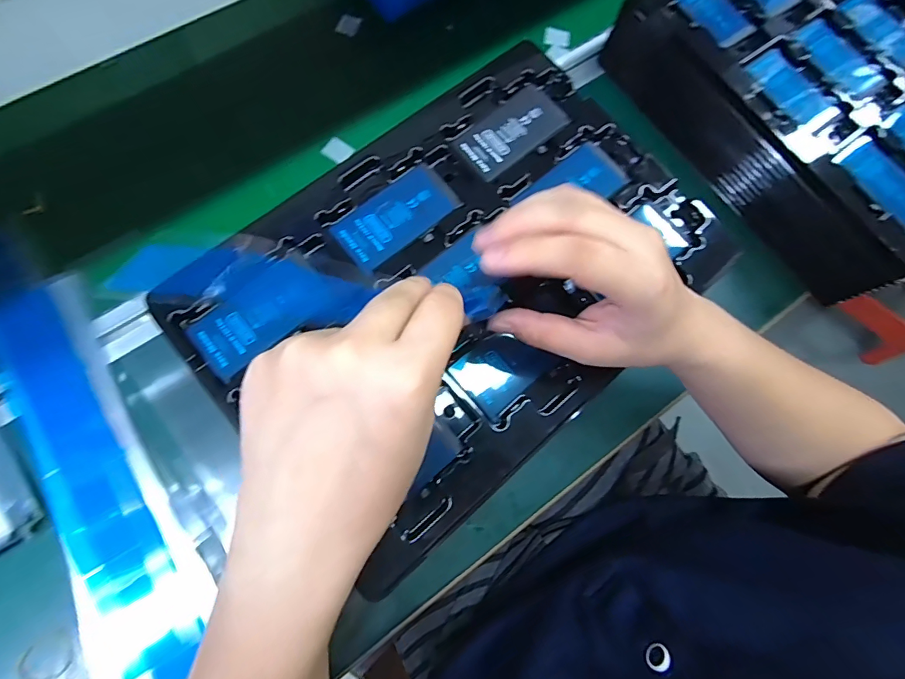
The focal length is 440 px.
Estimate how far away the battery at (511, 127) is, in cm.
32.0
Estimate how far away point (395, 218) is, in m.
0.296
